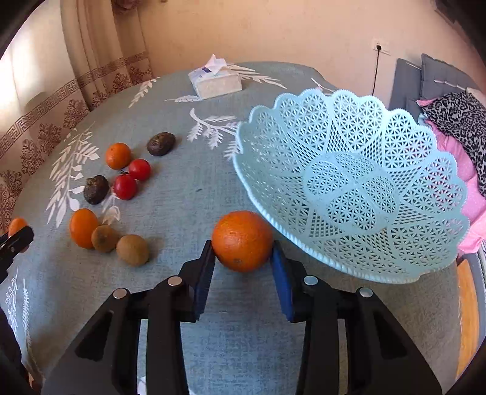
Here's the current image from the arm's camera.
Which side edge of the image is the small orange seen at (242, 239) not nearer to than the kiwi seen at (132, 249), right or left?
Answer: left
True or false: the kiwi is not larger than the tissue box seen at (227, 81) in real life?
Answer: true
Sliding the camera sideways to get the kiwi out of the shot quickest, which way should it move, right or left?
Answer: right
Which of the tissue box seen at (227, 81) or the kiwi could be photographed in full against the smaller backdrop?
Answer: the kiwi
